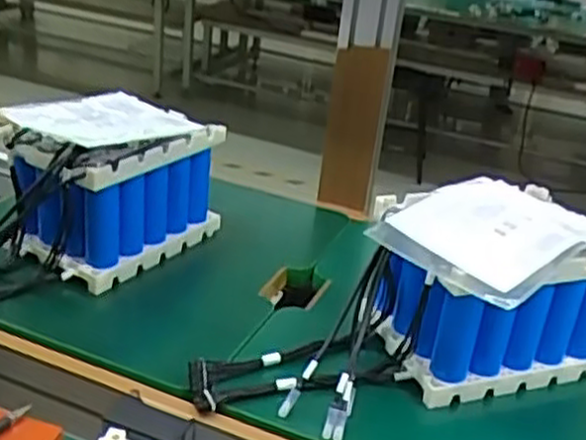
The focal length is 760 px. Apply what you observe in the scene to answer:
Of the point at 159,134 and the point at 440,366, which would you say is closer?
the point at 440,366

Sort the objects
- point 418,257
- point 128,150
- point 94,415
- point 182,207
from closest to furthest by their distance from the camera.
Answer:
point 418,257, point 94,415, point 128,150, point 182,207

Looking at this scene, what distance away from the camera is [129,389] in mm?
780

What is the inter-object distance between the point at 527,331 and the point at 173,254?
46.4 centimetres

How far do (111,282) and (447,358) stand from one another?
0.408 metres

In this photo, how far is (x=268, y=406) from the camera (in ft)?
2.515

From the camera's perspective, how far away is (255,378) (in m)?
0.800

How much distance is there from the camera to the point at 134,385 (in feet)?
2.559

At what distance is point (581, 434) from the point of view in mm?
842

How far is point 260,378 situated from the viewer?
80.1cm

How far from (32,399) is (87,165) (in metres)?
0.265

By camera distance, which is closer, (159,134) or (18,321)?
(18,321)

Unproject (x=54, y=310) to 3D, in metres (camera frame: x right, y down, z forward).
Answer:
(-0.276, 0.105, 0.882)

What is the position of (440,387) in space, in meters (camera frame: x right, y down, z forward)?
(0.154, 0.175, 0.793)

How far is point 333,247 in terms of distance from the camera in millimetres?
1101

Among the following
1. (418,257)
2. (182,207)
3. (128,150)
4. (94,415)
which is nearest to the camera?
(418,257)

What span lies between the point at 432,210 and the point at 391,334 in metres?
0.151

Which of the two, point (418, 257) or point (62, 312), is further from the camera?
point (62, 312)

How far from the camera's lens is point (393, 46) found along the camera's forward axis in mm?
1098

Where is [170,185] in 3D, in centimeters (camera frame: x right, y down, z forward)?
(-15.6, -4.4, 97.2)

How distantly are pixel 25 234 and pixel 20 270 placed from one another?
0.047 meters

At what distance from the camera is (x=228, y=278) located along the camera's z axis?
1.001 meters

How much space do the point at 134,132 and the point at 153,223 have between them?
0.398 ft
